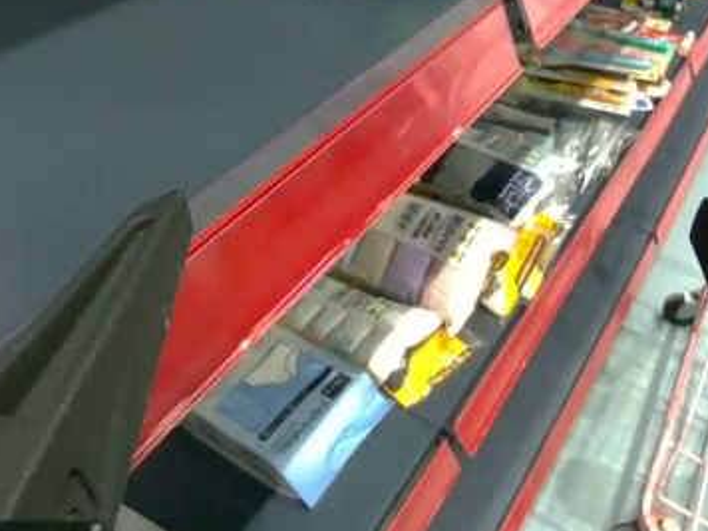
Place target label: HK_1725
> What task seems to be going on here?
A gripper seems to be picking or placing packaged goods on a store shelf.
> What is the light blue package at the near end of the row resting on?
A dark grey shelf
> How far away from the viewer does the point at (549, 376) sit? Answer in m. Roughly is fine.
1.05 m
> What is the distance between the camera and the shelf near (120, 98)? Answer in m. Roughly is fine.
0.25 m
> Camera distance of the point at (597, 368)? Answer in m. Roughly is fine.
1.09 m
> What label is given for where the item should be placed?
The label given is HK_1725.
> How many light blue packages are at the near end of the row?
There is one light blue package.
